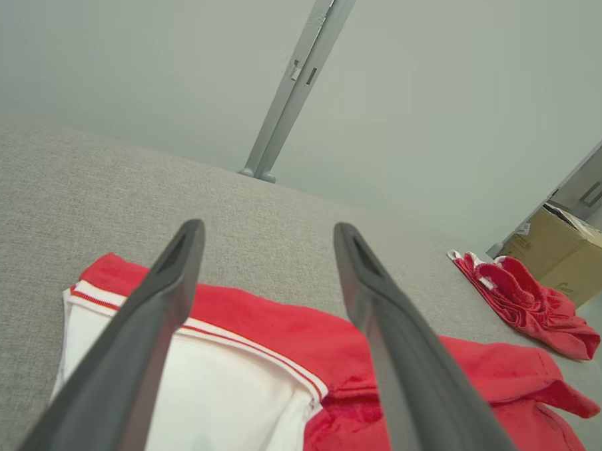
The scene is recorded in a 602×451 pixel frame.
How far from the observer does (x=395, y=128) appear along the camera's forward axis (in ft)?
2.49

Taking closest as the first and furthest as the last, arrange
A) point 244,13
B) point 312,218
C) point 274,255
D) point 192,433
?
point 192,433, point 274,255, point 312,218, point 244,13

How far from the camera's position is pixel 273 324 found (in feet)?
0.72

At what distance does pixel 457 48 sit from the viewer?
68.6 centimetres

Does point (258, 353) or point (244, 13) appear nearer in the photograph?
point (258, 353)

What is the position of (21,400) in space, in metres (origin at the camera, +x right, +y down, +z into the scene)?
(-0.123, 0.079, 0.127)

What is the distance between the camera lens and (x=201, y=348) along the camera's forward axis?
18.5 centimetres

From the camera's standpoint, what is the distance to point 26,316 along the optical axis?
15.1 cm

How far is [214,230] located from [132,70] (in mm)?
413

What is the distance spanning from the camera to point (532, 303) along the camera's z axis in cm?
40.9

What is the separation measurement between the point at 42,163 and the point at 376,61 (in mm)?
618

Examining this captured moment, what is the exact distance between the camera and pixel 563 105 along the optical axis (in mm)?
849

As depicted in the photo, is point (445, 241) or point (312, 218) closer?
point (312, 218)

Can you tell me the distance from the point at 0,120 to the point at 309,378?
34.4 centimetres

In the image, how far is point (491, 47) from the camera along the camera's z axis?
704mm

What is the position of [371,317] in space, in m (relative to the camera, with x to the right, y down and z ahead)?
(0.017, 0.022, 0.082)

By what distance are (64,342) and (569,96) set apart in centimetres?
110.0

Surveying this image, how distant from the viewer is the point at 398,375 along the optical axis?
0.07 metres

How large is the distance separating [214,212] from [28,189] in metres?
0.15

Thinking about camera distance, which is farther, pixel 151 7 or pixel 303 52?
pixel 303 52

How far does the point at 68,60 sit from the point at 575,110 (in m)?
1.14

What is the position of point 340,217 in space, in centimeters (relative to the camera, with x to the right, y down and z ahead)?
(5.0, -0.9, 42.4)

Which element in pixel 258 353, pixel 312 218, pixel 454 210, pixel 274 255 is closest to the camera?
pixel 258 353
